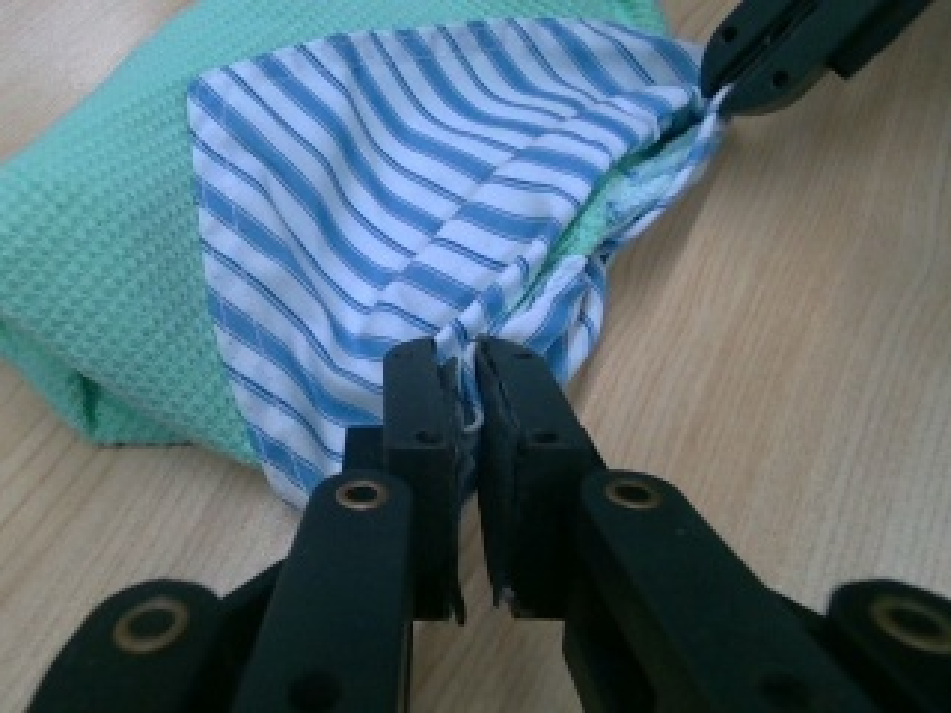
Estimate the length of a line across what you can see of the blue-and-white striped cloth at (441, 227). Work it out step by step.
Actual size: about 10.3 cm
Opposite edges: (210, 301), (714, 140)
Size in the image = sqrt((714 - 210)^2 + (301 - 140)^2) = 529 px
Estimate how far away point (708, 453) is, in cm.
12.4
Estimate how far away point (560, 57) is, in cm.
15.7
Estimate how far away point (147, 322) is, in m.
0.101
